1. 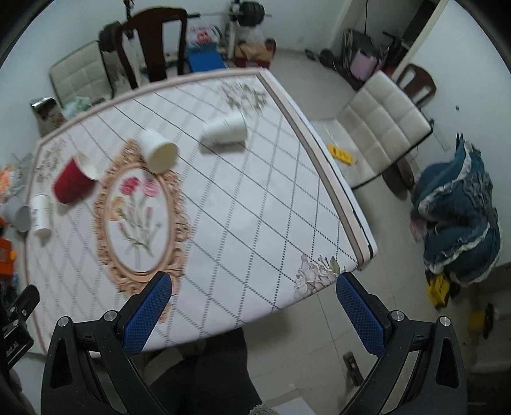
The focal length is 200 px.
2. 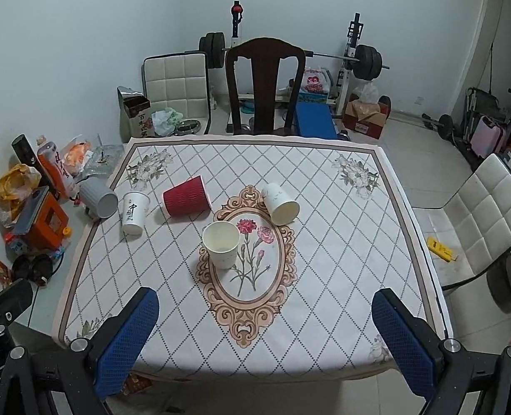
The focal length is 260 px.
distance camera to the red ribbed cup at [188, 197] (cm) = 59
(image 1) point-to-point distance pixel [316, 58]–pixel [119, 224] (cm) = 312
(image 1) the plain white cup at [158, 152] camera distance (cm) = 33
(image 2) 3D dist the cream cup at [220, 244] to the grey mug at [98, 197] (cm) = 36
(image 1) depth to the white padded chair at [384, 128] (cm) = 72
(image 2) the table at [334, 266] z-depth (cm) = 55
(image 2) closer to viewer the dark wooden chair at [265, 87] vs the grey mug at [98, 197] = grey mug
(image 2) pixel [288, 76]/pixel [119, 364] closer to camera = pixel [119, 364]
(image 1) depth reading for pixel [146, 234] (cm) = 33
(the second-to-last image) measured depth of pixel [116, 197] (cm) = 34
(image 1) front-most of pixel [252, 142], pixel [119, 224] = pixel [119, 224]
